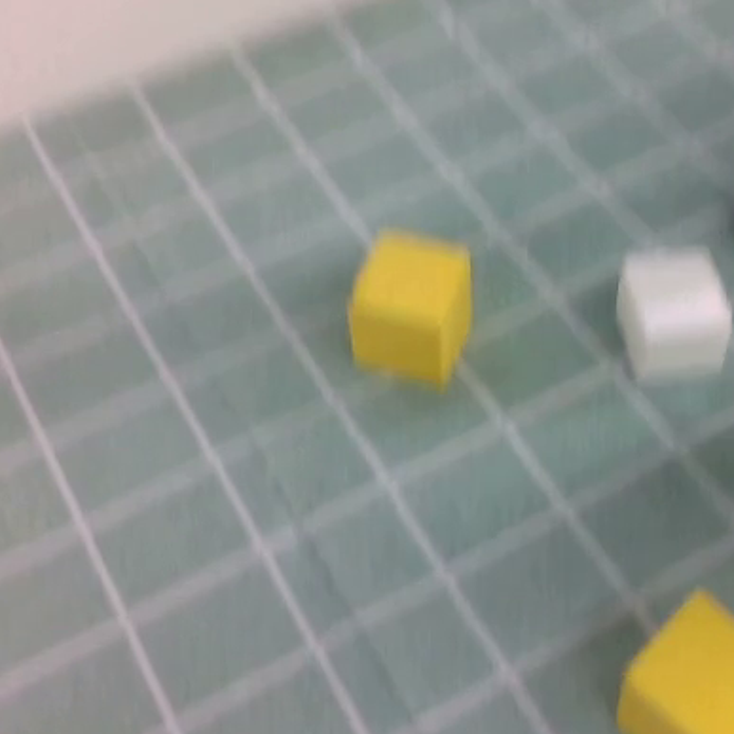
Along the image's vertical axis, the yellow cube at (706, 689) is displaced from the white cube at (672, 306) in this direction: down.
For it to be horizontally centred in the picture, the yellow cube at (706, 689) would have to travel to the left.
